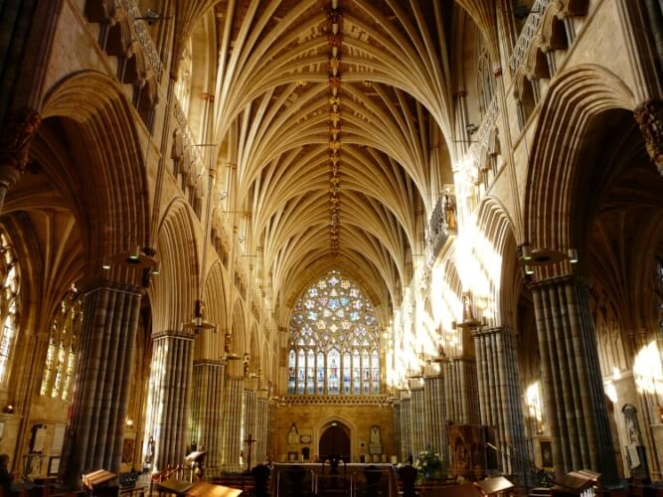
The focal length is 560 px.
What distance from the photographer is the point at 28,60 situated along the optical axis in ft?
25.8

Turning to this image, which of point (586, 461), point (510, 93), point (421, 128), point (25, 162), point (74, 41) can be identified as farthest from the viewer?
point (421, 128)

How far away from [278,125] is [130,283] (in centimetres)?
1515

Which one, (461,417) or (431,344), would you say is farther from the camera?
(431,344)

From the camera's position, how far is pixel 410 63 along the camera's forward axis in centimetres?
2116

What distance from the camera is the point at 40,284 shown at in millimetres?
21859

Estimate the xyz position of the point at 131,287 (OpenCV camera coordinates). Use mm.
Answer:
(-4578, 900, 12883)

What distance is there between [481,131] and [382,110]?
30.8 feet

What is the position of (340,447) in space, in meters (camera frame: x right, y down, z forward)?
(0.66, 14.75, 41.62)

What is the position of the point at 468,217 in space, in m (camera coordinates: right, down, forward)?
(4.56, -1.04, 18.70)

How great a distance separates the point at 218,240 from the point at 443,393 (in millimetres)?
12182

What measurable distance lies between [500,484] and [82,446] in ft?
26.3

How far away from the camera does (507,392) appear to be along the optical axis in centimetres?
1605

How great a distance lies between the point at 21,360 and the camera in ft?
69.7

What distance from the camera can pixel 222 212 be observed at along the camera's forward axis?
74.4ft

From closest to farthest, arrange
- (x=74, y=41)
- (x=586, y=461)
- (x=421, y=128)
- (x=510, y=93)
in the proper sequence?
(x=74, y=41), (x=586, y=461), (x=510, y=93), (x=421, y=128)

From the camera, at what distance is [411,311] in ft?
106

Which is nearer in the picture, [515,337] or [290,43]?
[515,337]

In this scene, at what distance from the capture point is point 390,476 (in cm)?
1224

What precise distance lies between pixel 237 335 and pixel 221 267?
599 cm

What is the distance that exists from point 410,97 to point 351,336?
2362cm

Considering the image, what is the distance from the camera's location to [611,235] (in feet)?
71.7

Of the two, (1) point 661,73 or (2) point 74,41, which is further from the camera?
(2) point 74,41
